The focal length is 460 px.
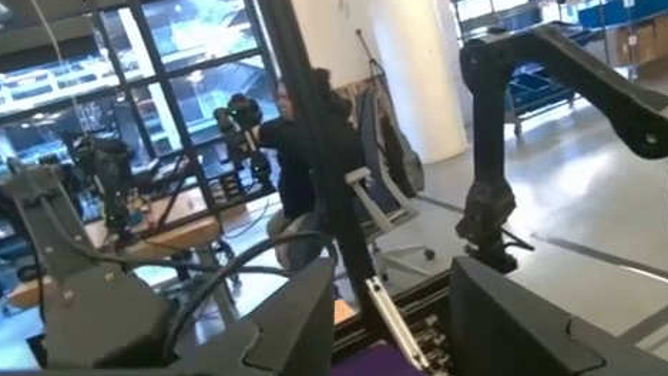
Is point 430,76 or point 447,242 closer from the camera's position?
point 447,242

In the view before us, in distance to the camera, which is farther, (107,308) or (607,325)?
(607,325)

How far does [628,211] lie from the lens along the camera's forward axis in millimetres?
2697

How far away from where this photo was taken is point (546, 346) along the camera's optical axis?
0.063 m

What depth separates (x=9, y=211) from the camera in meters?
0.425

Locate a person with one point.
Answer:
[294, 155]

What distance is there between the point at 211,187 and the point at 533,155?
10.226ft

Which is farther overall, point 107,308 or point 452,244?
point 452,244

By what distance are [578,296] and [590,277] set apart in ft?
0.600

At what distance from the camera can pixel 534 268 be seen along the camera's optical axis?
2.419 metres

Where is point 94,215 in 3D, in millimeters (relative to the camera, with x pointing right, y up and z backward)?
(-988, -116, -1953)

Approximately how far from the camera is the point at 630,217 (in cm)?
261.8

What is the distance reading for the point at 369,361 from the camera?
0.689 metres

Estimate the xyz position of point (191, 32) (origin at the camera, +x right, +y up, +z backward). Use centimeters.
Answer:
(-139.4, 153.3, -463.2)

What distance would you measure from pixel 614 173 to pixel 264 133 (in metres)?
2.612

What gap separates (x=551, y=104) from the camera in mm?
4849

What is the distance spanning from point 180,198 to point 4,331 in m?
2.263

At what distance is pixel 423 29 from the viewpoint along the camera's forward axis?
452.4cm
